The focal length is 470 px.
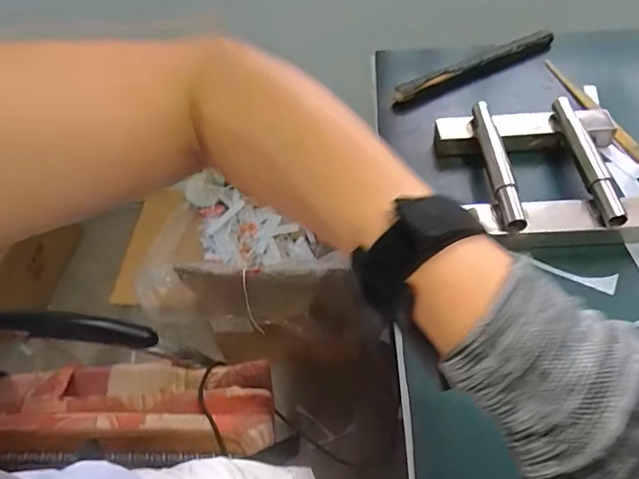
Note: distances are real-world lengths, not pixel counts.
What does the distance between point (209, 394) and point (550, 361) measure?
0.531 meters

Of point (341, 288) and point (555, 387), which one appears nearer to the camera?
point (555, 387)

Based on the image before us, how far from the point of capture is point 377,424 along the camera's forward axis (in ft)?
3.293

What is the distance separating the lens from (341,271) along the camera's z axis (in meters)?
0.808

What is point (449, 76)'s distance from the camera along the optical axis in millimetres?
601

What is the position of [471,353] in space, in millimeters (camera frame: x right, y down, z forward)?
(53, 40, 159)

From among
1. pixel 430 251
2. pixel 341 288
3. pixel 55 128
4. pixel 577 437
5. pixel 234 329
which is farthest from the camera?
pixel 234 329

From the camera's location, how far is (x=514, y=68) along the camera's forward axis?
0.624 metres

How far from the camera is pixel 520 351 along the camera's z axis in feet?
0.505

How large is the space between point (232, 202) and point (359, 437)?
59.3 centimetres

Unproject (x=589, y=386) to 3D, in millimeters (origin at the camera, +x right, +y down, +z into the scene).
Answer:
(87, 48, 145)

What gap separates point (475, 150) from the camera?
515 mm

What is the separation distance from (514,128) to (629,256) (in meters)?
0.182

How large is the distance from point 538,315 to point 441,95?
49.6 centimetres

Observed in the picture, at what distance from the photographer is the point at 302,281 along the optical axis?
2.706ft

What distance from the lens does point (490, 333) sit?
0.157 m

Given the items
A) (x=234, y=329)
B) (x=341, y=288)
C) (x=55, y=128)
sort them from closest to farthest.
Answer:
(x=55, y=128)
(x=341, y=288)
(x=234, y=329)

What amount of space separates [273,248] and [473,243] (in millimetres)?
883

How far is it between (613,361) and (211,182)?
97.3cm

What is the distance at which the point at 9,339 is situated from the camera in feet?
3.845

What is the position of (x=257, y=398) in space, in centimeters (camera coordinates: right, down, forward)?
(-7.8, 20.3, 60.8)

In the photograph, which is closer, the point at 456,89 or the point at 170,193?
the point at 456,89

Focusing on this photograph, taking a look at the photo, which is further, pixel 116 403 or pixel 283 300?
pixel 283 300
